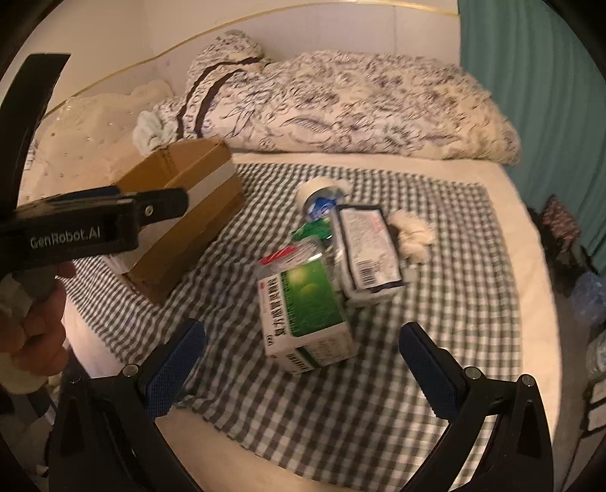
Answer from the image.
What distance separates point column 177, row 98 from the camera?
65.0 centimeters
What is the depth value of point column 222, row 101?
56.0 centimeters
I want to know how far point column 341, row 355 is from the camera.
22.8 centimeters
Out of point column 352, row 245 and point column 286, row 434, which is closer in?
point column 286, row 434
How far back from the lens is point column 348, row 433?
18.5 centimeters
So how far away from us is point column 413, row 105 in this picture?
47.4 centimeters
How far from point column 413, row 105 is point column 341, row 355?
61.1 centimeters
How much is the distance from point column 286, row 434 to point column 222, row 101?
77.5 centimeters
